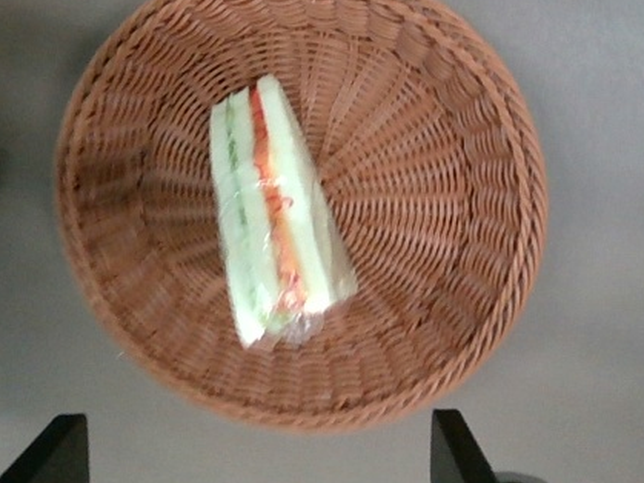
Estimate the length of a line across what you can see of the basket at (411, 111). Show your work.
True span ≈ 28.5 cm
Edges: (57, 193), (544, 193)
Span in the image = 544 − 57 = 487 px
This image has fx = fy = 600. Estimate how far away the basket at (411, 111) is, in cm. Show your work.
Distance = focal length × true span ÷ span in the image = 600 × 28.5 ÷ 487 = 35.1 cm
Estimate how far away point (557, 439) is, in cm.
43.9
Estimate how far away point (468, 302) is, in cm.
37.7
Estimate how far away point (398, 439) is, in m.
0.446
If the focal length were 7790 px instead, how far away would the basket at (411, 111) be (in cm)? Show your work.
Distance = focal length × true span ÷ span in the image = 7790 × 28.5 ÷ 487 = 455.9 cm
